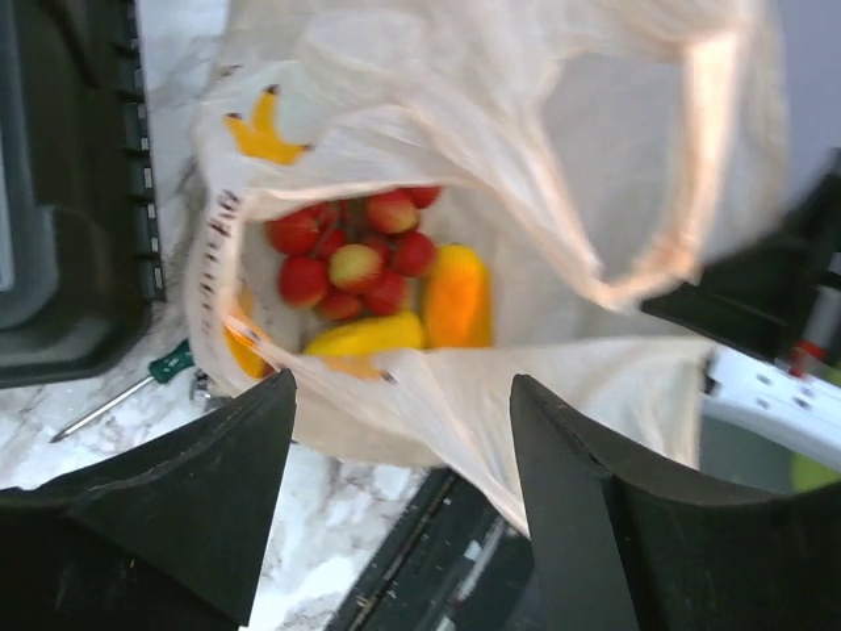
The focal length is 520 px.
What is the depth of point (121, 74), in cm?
27.3
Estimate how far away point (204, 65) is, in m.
0.39
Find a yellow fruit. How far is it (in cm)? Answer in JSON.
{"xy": [456, 299], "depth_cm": 40.9}
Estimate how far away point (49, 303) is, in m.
0.17
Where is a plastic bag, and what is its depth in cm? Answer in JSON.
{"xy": [515, 66], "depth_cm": 18.2}
